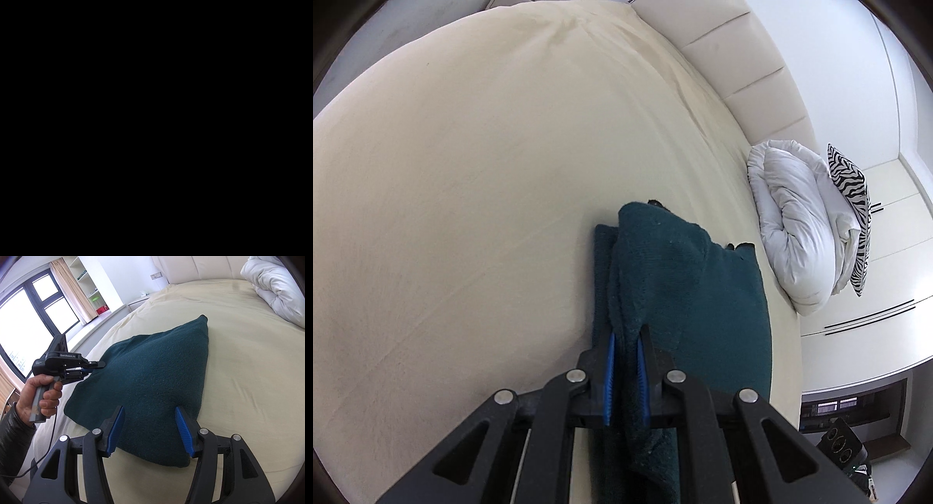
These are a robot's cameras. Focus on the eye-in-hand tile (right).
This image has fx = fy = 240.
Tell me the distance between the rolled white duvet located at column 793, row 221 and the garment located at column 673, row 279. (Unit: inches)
25.9 inches.

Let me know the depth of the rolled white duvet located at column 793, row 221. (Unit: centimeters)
57.1 centimeters.

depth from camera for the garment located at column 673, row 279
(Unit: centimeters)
14.5 centimeters.

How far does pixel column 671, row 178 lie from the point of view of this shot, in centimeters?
24.9 centimeters.

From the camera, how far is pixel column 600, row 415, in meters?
0.064 meters.

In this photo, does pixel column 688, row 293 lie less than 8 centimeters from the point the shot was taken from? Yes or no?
No.

